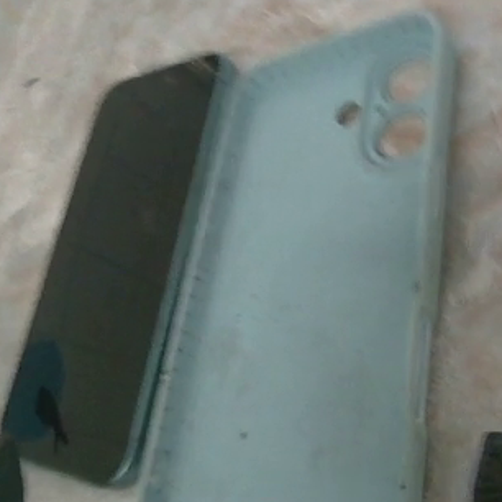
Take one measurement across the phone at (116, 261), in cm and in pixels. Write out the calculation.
Physical span ≈ 14.3 cm
Opposite edges: (63, 473), (166, 68)
Apparent span = √((166 - 63)² + (473 - 68)²) = 418 px
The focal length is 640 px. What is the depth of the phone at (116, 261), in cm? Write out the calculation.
Distance from the camera = focal length · physical span / apparent span = 640 · 14.3 / 418 = 21.9 cm
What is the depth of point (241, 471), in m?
0.161
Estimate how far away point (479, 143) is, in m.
0.159
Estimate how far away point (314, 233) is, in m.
0.178
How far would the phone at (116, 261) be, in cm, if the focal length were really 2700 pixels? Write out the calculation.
Distance from the camera = focal length · physical span / apparent span = 2700 · 14.3 / 418 = 92.4 cm
